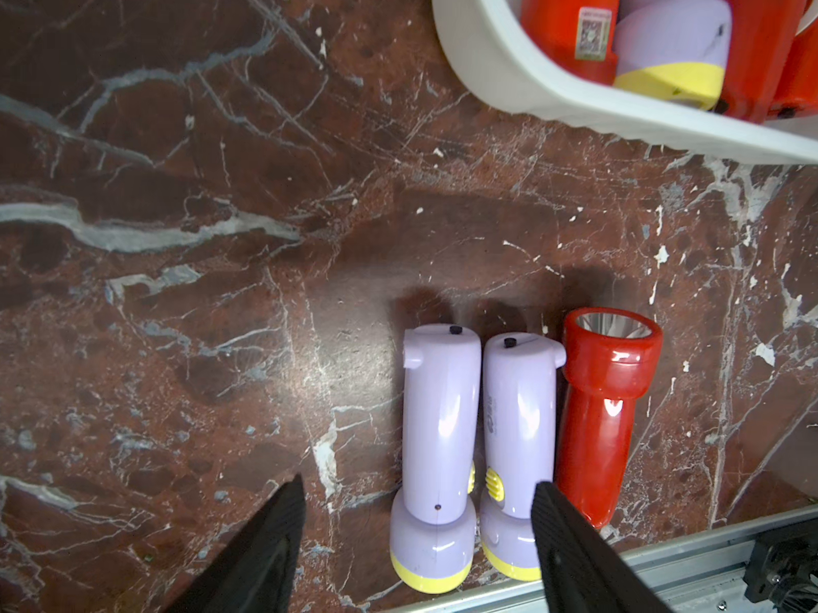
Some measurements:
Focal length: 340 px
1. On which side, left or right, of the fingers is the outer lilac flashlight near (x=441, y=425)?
right
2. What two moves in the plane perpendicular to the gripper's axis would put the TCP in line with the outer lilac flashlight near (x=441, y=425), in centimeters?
1.1 cm to the right, 2.9 cm down
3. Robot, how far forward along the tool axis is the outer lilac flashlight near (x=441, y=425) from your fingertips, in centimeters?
5.5 cm
